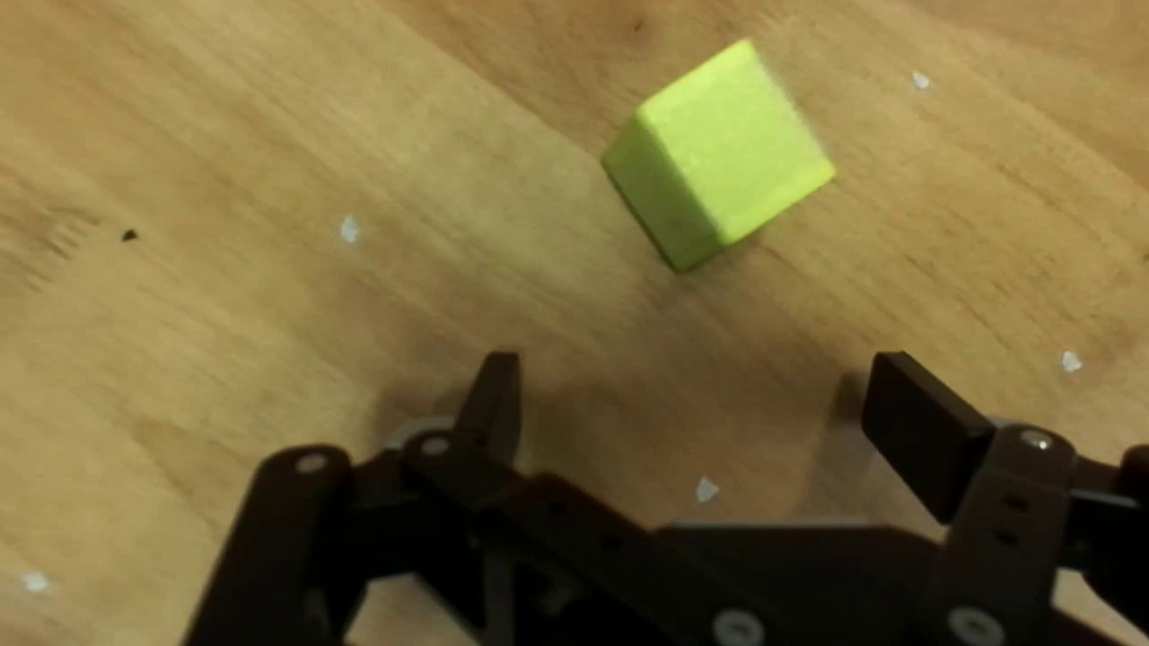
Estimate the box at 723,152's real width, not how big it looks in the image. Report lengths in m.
0.043 m
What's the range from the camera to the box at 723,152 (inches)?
5.3 in
